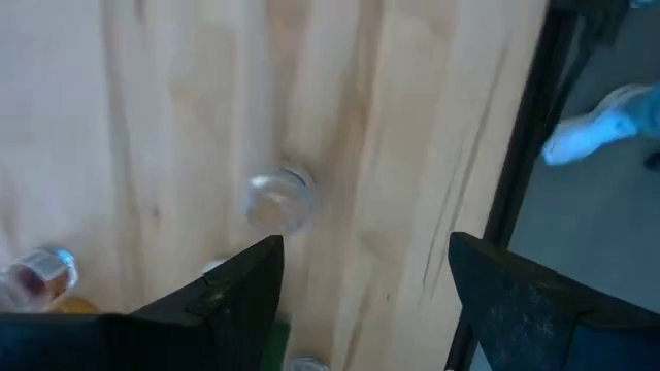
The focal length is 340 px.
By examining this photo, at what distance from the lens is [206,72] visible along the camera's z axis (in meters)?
0.216

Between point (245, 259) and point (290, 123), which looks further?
point (290, 123)

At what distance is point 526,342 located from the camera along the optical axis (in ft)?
0.223

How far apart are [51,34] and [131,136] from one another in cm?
7.7

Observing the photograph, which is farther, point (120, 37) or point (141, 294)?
point (141, 294)

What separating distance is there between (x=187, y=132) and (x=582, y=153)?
10.47 inches

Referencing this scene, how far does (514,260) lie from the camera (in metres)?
0.081

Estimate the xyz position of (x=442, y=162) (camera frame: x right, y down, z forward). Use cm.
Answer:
(7.6, -1.8, 22.8)

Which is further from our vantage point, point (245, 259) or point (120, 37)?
point (120, 37)

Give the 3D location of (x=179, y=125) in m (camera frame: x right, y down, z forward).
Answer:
(-0.104, -0.043, 0.227)

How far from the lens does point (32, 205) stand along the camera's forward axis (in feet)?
0.821

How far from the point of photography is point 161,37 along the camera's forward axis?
0.210m

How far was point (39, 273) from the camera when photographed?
237 millimetres

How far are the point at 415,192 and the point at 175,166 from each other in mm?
170

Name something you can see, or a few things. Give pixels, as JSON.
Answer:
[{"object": "clear-lidded jar", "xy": [278, 198]}]

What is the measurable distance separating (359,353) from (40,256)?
0.260 m

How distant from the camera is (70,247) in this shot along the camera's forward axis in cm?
26.1

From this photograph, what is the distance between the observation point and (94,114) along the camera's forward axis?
0.745ft
